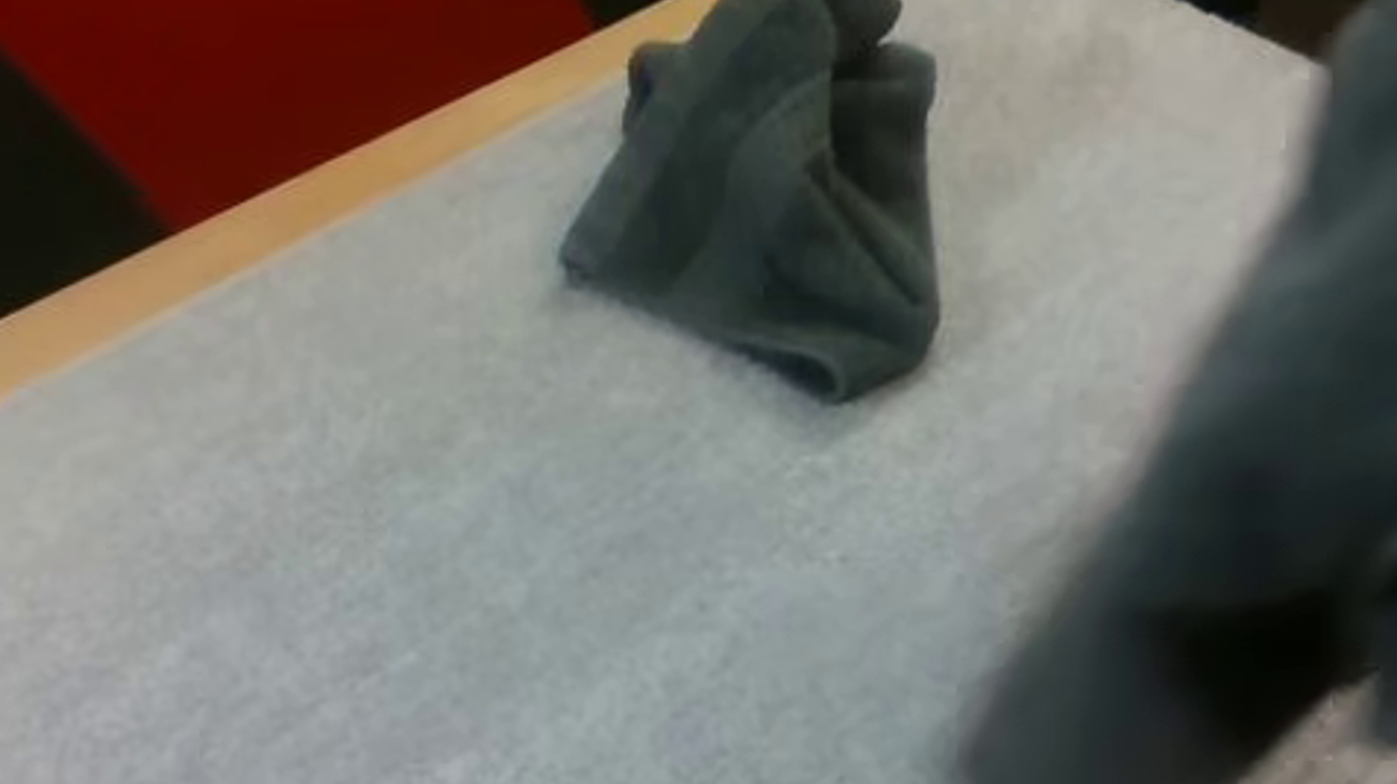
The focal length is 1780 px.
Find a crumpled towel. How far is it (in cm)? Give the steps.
Pixel: (785, 174)
Edges: (629, 84), (928, 221)
Apparent size = √((928 - 629)² + (221 - 84)²) = 329 px
Physical size ≈ 11.1 cm
Depth = focal length × physical size / apparent size = 1780 × 11.1 / 329 = 60.1 cm
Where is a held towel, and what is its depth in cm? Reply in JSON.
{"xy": [1386, 409], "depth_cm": 25.0}
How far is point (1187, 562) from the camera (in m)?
0.29
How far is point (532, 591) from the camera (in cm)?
49.3
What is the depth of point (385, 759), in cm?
45.7
